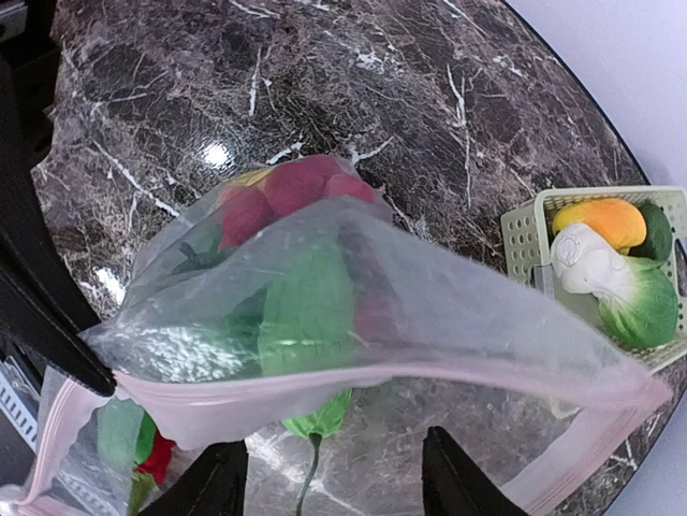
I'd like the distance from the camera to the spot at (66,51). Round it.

32 cm.

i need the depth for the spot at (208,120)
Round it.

34 cm.

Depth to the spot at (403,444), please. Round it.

34 cm.

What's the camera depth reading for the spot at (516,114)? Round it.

38 cm.

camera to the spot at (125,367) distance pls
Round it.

7 cm.

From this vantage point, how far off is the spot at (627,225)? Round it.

29 cm.

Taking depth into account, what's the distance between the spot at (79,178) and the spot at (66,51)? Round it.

18 cm.

